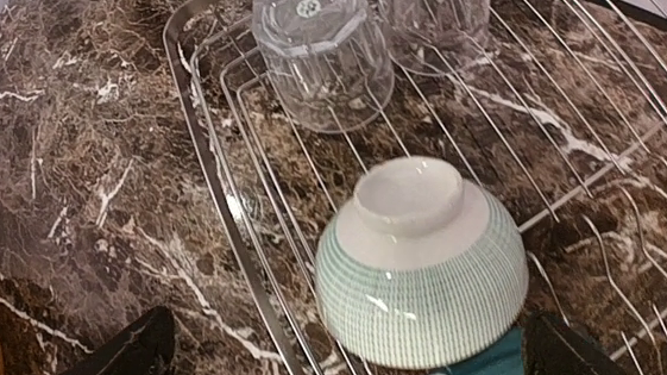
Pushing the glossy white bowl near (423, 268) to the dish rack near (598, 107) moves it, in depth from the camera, farther
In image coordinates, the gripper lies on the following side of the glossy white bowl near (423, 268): left.
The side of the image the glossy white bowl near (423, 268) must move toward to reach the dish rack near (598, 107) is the right.
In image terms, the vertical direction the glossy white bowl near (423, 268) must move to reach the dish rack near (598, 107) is up.
